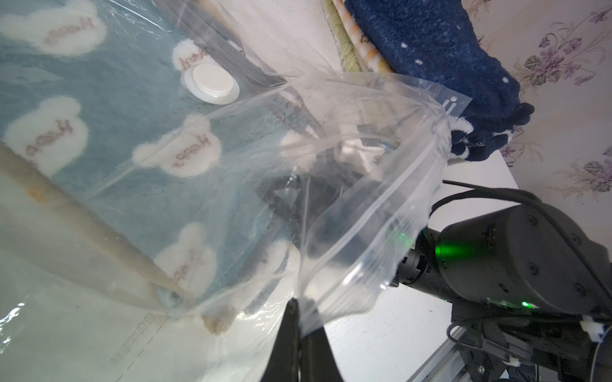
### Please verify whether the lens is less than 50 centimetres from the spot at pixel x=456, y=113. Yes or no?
yes

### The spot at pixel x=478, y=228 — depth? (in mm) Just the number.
144

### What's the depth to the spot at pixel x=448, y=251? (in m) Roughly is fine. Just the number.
0.16

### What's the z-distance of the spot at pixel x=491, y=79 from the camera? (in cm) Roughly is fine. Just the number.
32

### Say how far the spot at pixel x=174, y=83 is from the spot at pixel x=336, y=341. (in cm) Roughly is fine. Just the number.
33

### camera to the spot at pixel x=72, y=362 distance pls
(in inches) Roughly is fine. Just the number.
7

